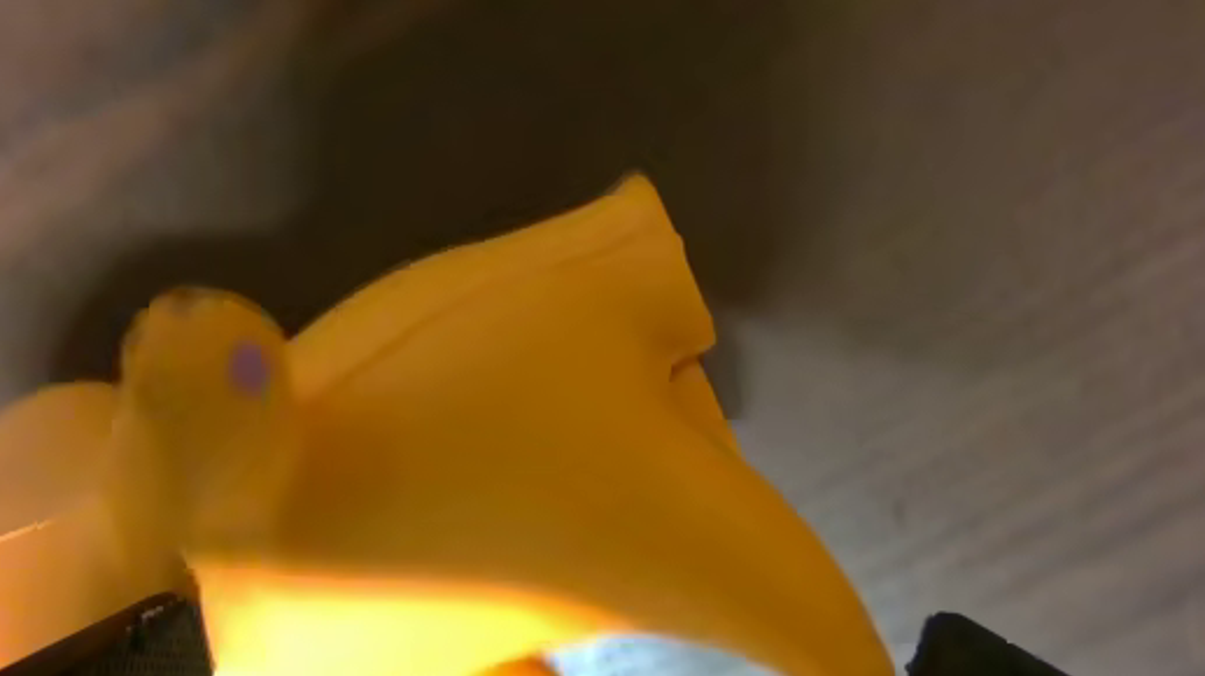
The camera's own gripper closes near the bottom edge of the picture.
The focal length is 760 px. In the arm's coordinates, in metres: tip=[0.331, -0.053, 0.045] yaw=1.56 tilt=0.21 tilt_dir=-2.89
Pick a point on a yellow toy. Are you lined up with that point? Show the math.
Yellow toy: pixel (474, 423)
Going straight down, the gripper lands at: (569, 498)
Error right in the picture ≈ -0.013 m
Error up in the picture ≈ 0.025 m
Picture right, in the arm's axes = (cos(yaw), sin(yaw)) = (cos(1.56), sin(1.56)) = (0.011, 1.000)
Picture up, in the arm's axes = (-sin(yaw), cos(yaw)) = (-1.000, 0.011)
Move = error right × picture right + error up × picture up = -0.013 × (0.011, 1.000) + 0.025 × (-1.000, 0.011) = (-0.025, -0.013) m
Target = tip + move = (0.331, -0.053) + (-0.025, -0.013) = (0.306, -0.066) m
Distance to move = √((-0.025)² + (-0.013)²) = 0.028 m
Lined up (within 0.02 m)? 0.028 ≥ 0.02, so no
